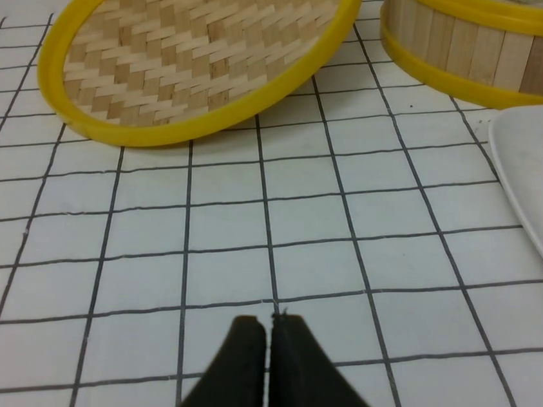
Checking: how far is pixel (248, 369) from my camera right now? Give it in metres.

0.091

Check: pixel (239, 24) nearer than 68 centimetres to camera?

yes

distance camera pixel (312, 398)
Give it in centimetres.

8.3

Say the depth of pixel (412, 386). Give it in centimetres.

25.9

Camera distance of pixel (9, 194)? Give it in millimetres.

367

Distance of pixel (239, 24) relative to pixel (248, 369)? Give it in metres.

0.415

